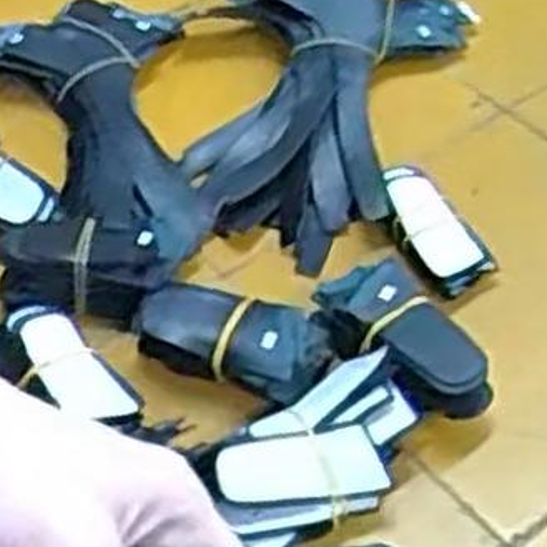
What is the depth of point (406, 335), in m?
0.572
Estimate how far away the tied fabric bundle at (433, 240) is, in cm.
65.0
